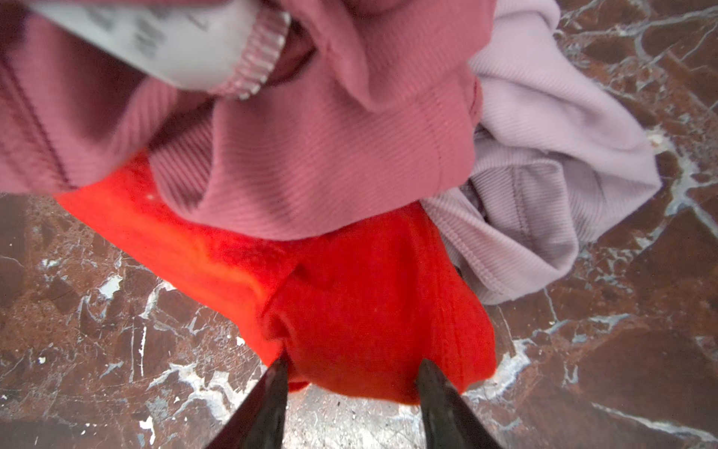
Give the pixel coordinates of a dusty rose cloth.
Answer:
(310, 155)

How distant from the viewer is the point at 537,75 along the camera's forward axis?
0.384ft

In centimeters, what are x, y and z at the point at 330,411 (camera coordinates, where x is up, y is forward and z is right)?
(-11.1, 16.3, -1.2)

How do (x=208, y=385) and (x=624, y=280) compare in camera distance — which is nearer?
(x=624, y=280)

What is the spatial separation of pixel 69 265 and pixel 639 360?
1.323ft

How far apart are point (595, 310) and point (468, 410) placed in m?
0.138

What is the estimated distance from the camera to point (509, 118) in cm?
12.3

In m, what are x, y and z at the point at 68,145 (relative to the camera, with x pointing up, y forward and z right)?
(0.016, 0.053, -0.059)

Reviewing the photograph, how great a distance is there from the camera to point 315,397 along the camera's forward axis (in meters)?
0.165

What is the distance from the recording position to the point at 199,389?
0.585 feet

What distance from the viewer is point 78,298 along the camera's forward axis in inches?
8.03

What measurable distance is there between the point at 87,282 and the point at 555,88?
0.337 metres

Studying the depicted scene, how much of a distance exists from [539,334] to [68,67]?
0.704 feet

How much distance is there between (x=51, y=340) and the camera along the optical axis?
20.3cm

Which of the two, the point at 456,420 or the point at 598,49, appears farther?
the point at 598,49

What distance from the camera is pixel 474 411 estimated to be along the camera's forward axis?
0.493 ft

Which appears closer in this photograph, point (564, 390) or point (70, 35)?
point (70, 35)

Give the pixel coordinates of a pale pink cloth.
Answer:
(552, 171)

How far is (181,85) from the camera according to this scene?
0.052m
